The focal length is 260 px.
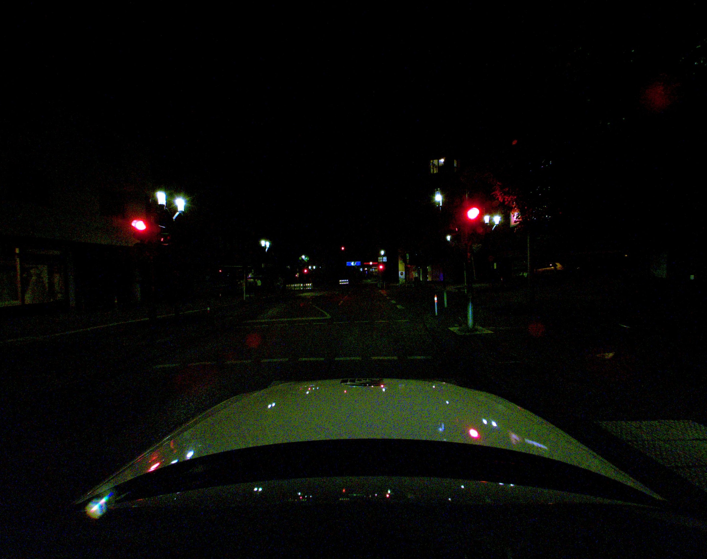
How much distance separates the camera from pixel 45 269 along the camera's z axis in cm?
1311

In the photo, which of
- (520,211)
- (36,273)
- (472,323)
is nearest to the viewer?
(520,211)

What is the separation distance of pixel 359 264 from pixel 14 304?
175ft

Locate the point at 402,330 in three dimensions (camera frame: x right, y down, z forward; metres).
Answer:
(1.25, 1.47, 7.58)

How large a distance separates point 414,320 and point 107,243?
1677 centimetres

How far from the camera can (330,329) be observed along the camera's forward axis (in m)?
7.90

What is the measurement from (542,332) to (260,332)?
7.63 m

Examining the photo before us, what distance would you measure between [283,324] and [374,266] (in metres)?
54.9

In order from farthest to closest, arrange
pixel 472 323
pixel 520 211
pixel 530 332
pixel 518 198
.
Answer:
pixel 472 323 > pixel 530 332 > pixel 520 211 > pixel 518 198

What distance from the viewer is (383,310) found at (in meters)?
11.9

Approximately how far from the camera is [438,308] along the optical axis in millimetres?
11504

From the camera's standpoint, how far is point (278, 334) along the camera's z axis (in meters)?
7.44

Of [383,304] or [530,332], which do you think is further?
[383,304]

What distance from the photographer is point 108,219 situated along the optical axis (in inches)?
570

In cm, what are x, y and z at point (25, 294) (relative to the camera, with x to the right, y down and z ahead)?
(-1440, 70, 1145)

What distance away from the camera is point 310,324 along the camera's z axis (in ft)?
29.5

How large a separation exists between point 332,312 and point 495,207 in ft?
26.0

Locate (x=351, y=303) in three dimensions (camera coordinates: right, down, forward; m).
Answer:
(-0.39, 1.53, 16.09)

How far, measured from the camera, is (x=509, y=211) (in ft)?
18.7

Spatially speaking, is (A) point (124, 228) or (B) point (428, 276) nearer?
(A) point (124, 228)

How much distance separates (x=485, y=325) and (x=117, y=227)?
19.2 metres

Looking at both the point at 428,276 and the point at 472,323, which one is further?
the point at 428,276

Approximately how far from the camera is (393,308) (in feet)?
40.6
